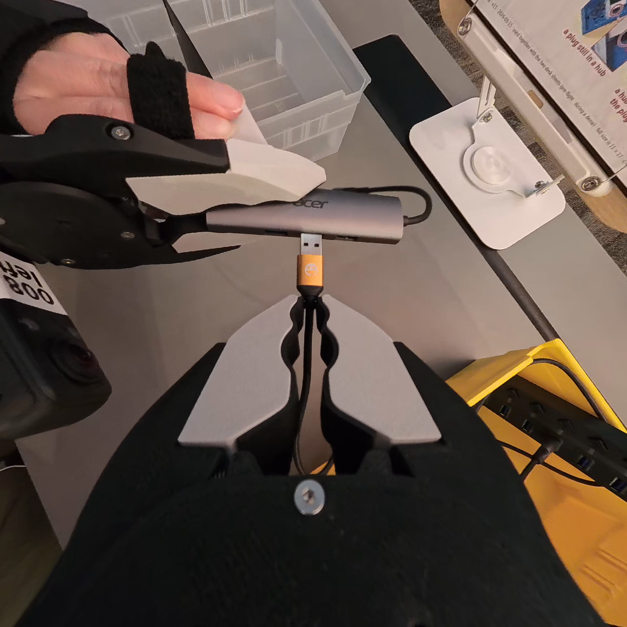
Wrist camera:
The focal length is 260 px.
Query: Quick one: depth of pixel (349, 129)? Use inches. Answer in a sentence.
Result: In this image, the depth of pixel (349, 129) is roughly 15.1 inches.
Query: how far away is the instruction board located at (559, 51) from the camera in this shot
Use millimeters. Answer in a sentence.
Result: From where the picture was taken, the instruction board located at (559, 51) is about 223 millimeters away.
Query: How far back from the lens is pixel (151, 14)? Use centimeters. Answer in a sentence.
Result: The distance from the camera to pixel (151, 14) is 29.8 centimeters.
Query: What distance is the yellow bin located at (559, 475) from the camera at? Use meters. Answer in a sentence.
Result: The yellow bin located at (559, 475) sits 0.301 meters from the camera.
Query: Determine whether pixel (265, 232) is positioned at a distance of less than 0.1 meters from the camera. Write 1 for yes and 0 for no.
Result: 0
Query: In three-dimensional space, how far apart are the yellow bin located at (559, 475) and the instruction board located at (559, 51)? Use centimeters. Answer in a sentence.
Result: Between the yellow bin located at (559, 475) and the instruction board located at (559, 51), the distance is 42.1 centimeters.
